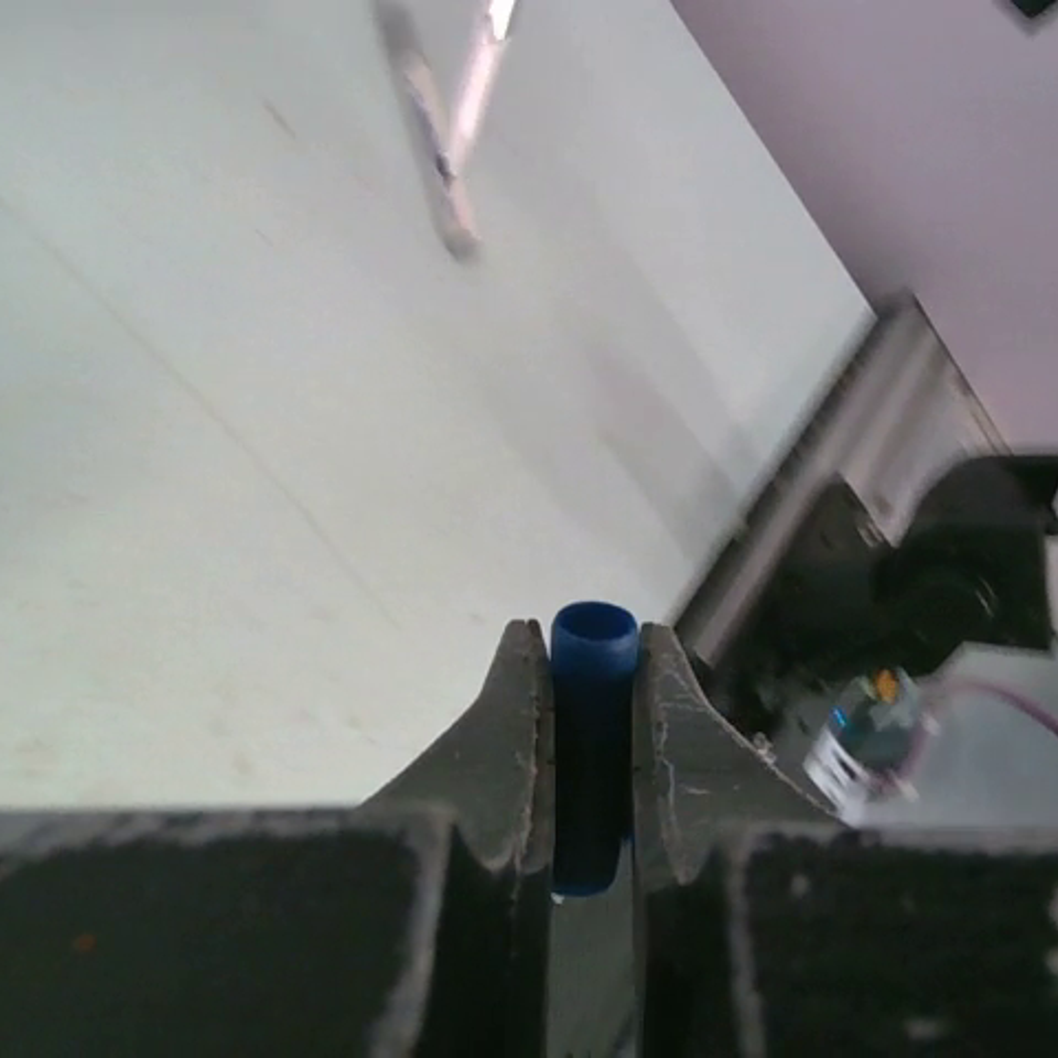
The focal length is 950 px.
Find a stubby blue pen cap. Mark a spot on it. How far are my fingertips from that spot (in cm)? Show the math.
Where the fingertips would meet: at (599, 644), depth: about 14.9 cm
Stubby blue pen cap: at (591, 629), depth: about 12.1 cm
Ahead = object depth - fingertip depth = 12.1 - 14.9 = -2.8 cm
Right of the fingertips: about -0.1 cm
Down from the fingertips: about -0.5 cm
Total distance = sqrt(ahead^2 + right^2 + down^2) = sqrt((-2.8)^2 + (-0.1)^2 + (-0.5)^2) = 2.8 cm
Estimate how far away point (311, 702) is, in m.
0.32
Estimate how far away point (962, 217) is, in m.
0.64
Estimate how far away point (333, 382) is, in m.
0.36
